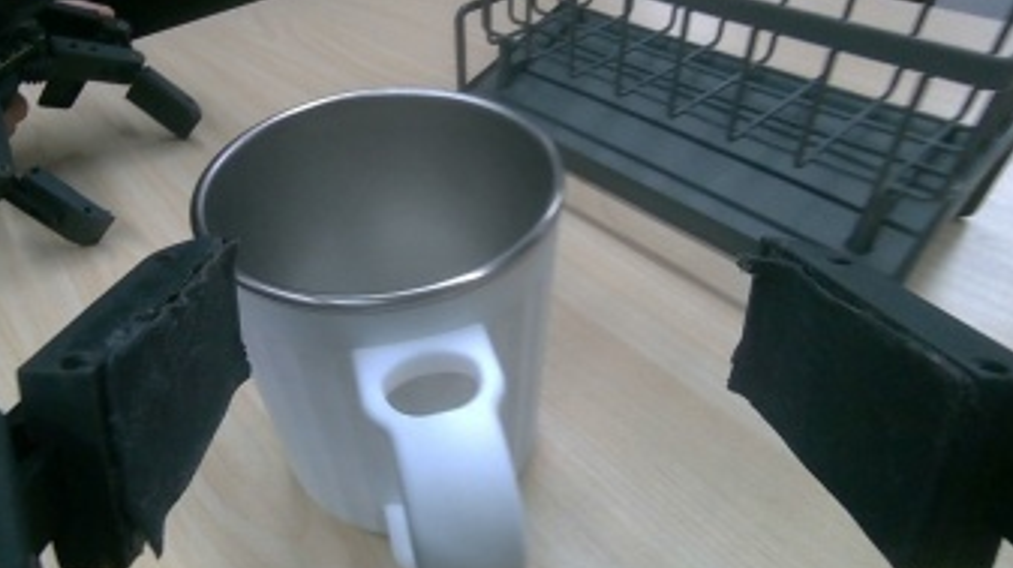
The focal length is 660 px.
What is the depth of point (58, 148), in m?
0.38
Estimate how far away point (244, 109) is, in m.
0.40
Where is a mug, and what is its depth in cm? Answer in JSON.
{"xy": [386, 299], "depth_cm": 12.1}
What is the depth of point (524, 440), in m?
0.18
